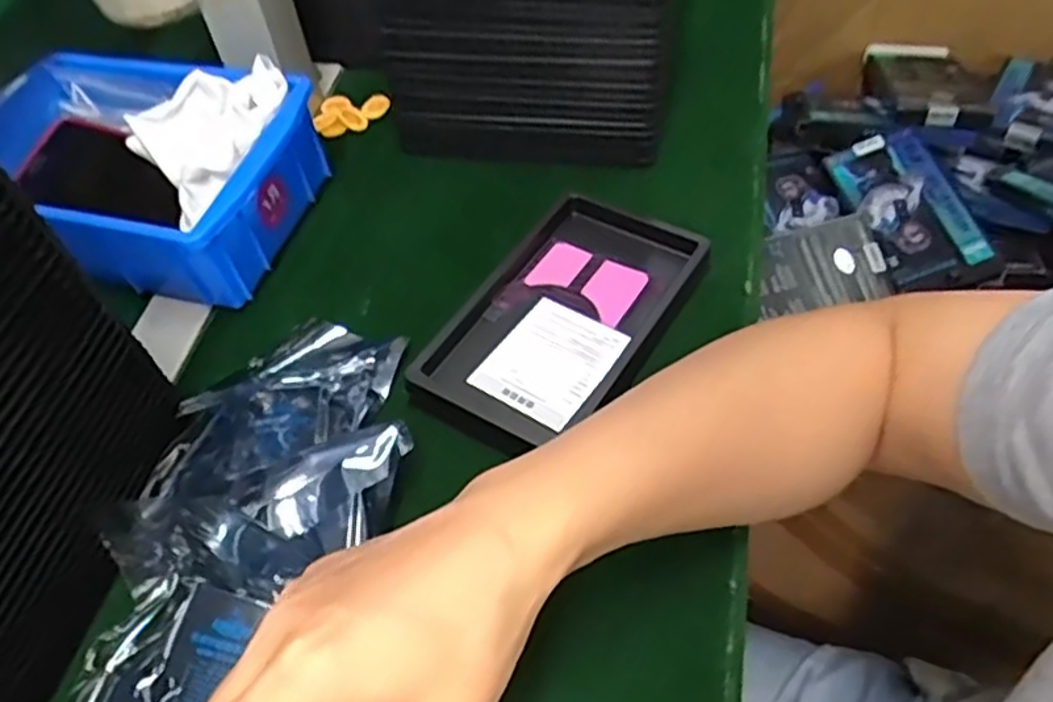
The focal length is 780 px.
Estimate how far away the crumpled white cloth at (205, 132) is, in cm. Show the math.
Opposite edges: (142, 158), (279, 69)
True span ≈ 9.5 cm
Span in pixels = √((279 − 142)² + (158 − 69)²) = 163 px
Depth = focal length × true span / span in pixels = 780 × 9.5 / 163 = 45.5 cm
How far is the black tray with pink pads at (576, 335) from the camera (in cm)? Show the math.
Opposite edges: (658, 221), (480, 421)
True span ≈ 14.3 cm
Span in pixels = √((658 − 480)² + (421 − 221)²) = 268 px
Depth = focal length × true span / span in pixels = 780 × 14.3 / 268 = 41.6 cm
